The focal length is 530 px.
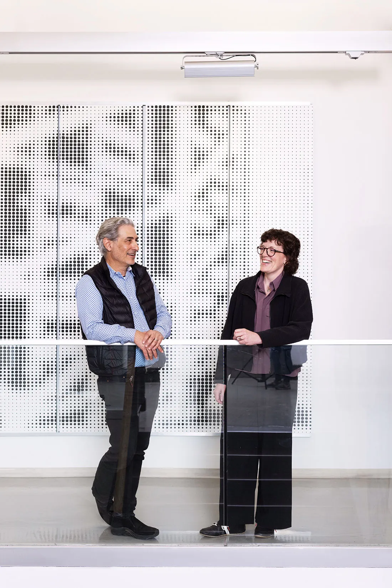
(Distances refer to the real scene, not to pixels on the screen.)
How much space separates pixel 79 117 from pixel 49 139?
312mm

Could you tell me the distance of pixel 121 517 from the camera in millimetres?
3045

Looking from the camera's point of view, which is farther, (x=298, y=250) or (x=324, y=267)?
(x=324, y=267)

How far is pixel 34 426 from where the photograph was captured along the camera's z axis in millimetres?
2979

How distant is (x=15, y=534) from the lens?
3.04 metres

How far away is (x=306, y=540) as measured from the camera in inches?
120

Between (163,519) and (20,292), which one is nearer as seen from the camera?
(163,519)

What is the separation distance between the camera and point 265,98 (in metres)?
4.47

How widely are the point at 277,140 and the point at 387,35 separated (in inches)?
42.7

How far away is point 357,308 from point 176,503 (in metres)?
2.33

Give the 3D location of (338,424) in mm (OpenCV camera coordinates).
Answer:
(816, 744, 3035)

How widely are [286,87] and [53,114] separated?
1.96m

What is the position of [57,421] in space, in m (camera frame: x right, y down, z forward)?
(-0.77, 0.71, 2.96)

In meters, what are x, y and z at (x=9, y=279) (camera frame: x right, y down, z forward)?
(-1.56, -0.12, 4.43)

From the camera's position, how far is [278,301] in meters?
3.15

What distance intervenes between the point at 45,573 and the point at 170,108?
3502mm

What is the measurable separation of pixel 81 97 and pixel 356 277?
2767 millimetres

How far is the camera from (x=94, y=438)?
119 inches

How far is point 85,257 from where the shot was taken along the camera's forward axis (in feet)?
14.6

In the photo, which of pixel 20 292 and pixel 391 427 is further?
pixel 20 292

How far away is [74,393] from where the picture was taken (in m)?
2.95
